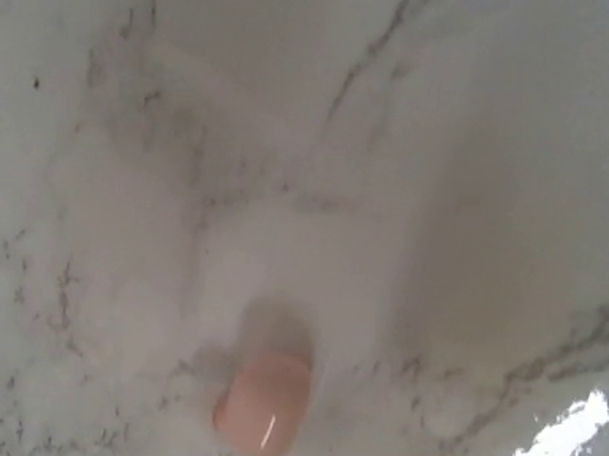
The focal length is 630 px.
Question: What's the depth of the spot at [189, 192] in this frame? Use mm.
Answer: about 108 mm

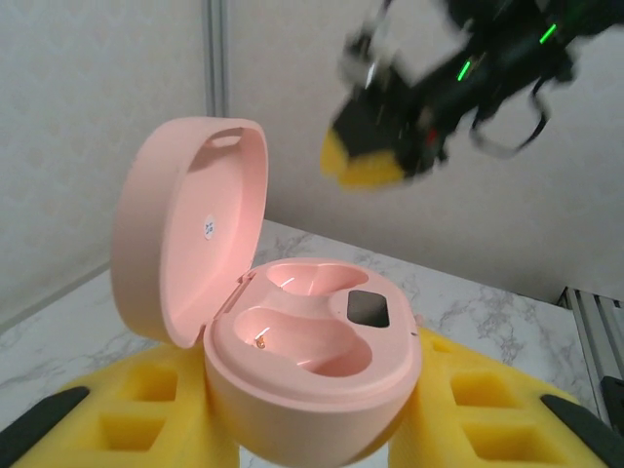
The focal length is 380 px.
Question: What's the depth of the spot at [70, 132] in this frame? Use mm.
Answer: about 524 mm

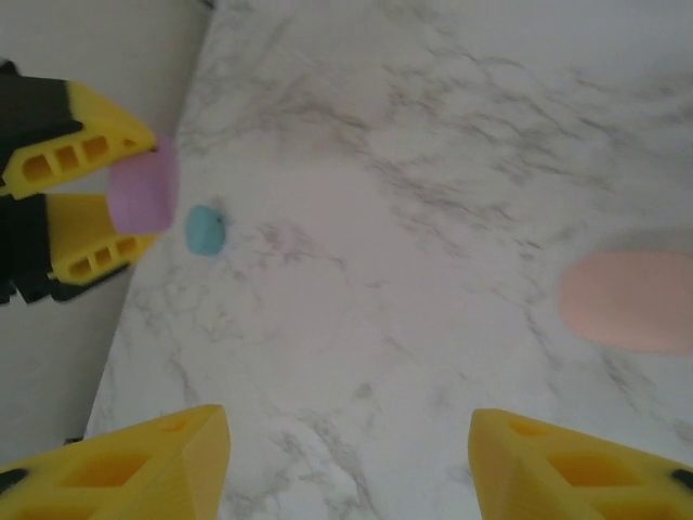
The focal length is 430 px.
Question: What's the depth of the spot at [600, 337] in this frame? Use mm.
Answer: about 175 mm

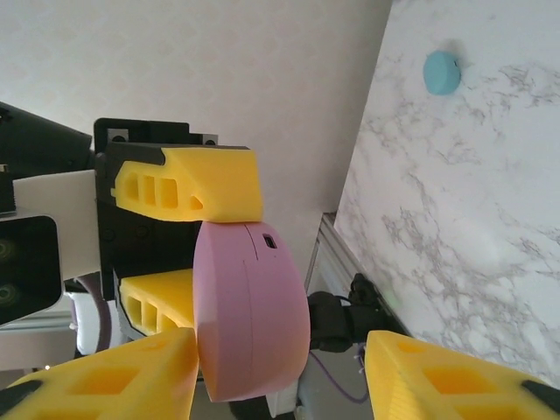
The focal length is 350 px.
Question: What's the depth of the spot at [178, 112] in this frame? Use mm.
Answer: about 643 mm

